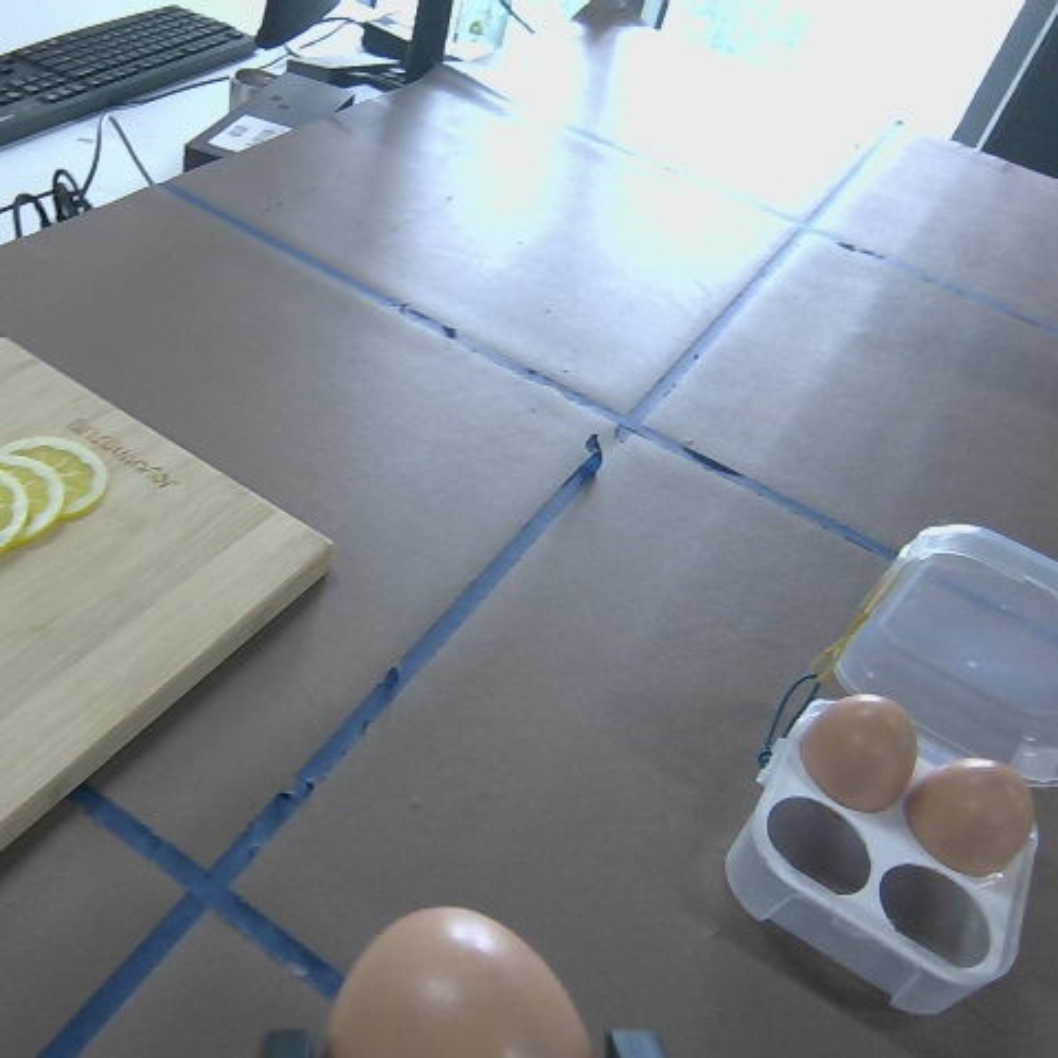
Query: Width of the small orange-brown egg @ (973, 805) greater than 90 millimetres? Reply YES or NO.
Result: NO
